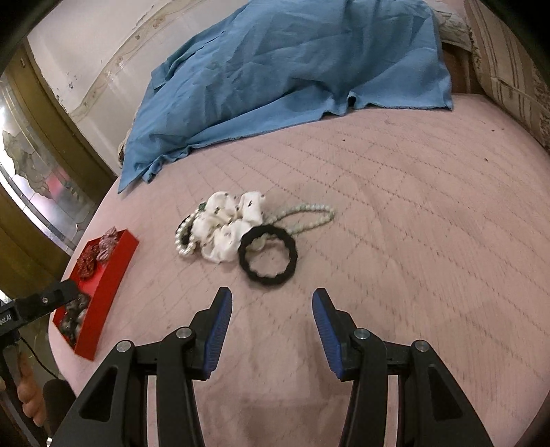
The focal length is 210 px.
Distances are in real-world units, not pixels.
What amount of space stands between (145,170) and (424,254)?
0.666 meters

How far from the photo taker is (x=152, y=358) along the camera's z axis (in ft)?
0.201

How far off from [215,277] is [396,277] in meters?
0.171

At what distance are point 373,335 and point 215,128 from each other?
1.709ft

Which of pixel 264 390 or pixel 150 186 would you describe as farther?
pixel 150 186

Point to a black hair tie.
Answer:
(267,254)

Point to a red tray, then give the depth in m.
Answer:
(107,275), 0.254 m

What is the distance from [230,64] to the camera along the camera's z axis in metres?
0.335

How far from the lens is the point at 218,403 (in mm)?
125

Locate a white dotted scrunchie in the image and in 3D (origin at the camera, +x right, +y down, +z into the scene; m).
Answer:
(225, 228), at (-0.046, -0.008, 0.206)

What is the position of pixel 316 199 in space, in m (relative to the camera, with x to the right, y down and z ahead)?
(0.048, -0.041, 0.222)

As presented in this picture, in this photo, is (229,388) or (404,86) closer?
(229,388)

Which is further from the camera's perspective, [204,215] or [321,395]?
[204,215]

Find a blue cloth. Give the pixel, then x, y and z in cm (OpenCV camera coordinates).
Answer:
(292,69), at (4.1, -33.2, 31.8)

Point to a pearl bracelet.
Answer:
[183,237]

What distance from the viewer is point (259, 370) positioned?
0.136 meters

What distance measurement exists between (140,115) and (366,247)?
2.770ft

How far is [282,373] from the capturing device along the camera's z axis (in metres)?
0.129

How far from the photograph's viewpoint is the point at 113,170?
1012 millimetres

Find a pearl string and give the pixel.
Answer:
(309,214)

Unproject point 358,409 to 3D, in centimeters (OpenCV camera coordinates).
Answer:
(2.5, 4.9, 4.1)

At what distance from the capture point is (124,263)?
29.1 centimetres

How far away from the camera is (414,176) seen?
184 millimetres
